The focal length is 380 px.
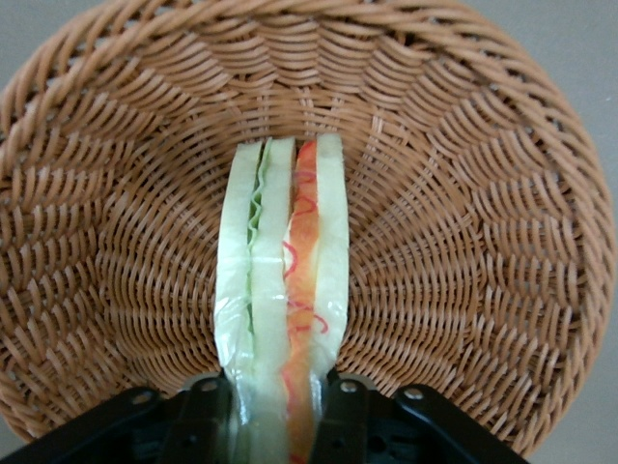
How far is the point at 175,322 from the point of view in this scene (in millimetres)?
211

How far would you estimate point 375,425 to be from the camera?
0.345 feet

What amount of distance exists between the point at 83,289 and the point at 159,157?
8.6 centimetres

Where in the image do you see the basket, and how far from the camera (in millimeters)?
(463,193), 196 millimeters

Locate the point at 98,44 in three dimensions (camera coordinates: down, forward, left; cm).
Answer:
(-6.7, 13.0, 7.5)

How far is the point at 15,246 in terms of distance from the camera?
165mm

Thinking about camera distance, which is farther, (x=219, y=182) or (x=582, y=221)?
(x=219, y=182)

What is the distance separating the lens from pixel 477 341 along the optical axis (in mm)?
220

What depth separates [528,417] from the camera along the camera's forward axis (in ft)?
0.640

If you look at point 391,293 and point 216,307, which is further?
point 391,293

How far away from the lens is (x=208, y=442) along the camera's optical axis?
0.087 meters

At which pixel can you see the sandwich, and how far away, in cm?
[282,280], 13.3 cm

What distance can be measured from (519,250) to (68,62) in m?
0.211

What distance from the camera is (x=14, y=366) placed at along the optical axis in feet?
0.584

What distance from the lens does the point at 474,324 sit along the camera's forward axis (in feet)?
0.719

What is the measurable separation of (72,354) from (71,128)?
12.3 centimetres

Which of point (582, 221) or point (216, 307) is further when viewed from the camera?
point (582, 221)

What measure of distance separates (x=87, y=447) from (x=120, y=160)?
13.5 centimetres

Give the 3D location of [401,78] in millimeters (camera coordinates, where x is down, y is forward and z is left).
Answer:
(-66, 156, -38)
